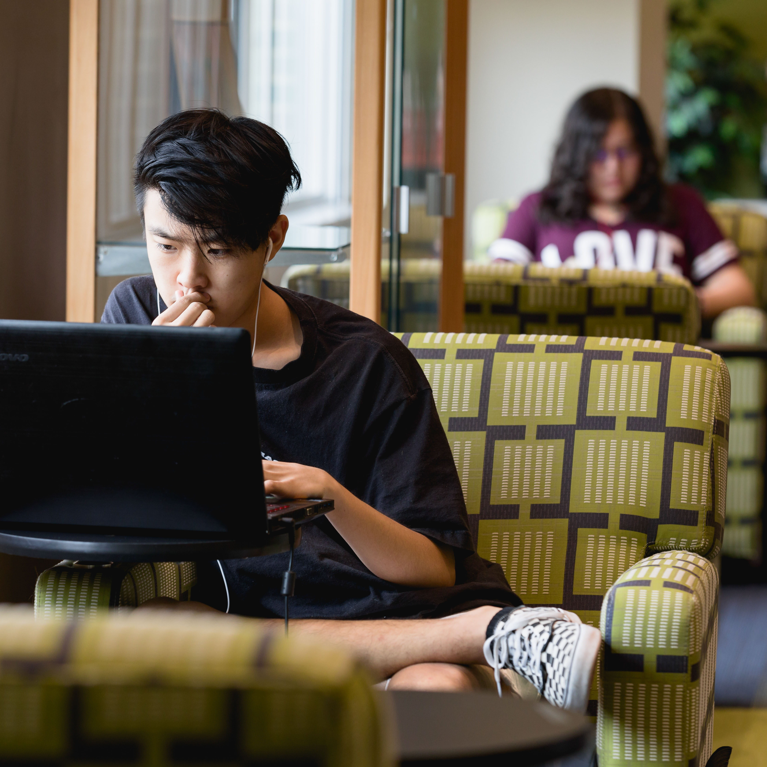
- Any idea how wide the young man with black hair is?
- Approximately 1.3ft
